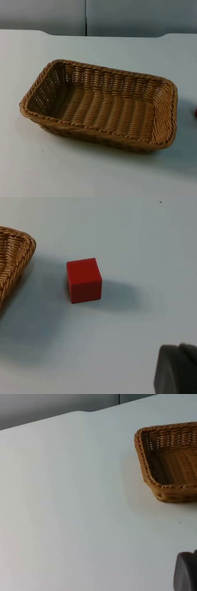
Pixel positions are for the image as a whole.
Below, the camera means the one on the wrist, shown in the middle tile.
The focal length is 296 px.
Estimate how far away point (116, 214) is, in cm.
65.3
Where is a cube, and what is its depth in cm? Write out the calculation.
Pixel: (84, 280)
Edge pixels: (81, 259), (87, 301)
Size in pixels = √((87 − 81)² + (301 − 259)²) = 42 px
Physical size ≈ 6.9 cm
Depth = focal length × physical size / size in pixels = 296 × 6.9 / 42 = 48.6 cm
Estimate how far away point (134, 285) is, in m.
0.515
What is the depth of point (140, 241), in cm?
59.1
